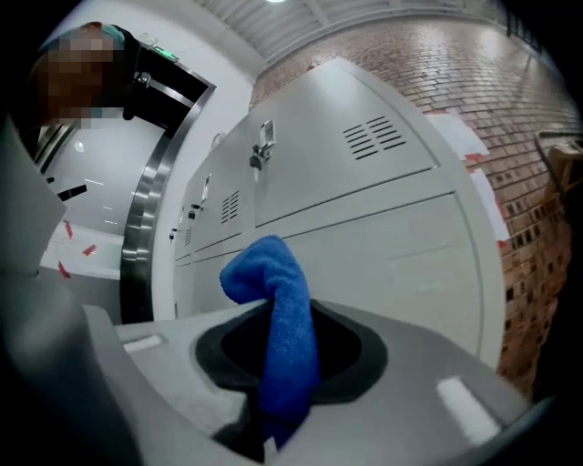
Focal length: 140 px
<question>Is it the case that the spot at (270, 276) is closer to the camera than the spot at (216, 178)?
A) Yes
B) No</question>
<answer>A</answer>
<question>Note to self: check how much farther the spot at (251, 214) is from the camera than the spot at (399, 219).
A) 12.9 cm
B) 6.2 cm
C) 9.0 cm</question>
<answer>A</answer>
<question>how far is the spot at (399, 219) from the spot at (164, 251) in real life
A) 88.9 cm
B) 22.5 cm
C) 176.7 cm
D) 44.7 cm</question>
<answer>A</answer>
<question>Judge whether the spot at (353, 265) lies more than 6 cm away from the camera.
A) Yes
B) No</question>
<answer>A</answer>
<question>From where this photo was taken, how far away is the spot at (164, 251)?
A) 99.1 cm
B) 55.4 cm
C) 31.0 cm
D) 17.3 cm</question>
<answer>B</answer>
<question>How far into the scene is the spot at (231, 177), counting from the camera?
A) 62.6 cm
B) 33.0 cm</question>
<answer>B</answer>
